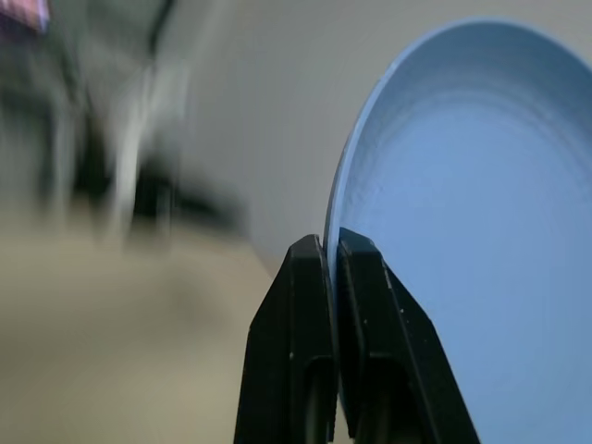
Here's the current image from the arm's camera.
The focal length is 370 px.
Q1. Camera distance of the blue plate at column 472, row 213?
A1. 5.3 in or so.

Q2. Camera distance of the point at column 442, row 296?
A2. 4.9 in or so.

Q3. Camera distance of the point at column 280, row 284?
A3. 2.9 in or so.

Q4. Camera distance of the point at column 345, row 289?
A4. 2.9 in or so.

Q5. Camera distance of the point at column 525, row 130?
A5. 6.0 in or so.

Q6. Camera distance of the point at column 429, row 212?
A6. 5.0 in or so.

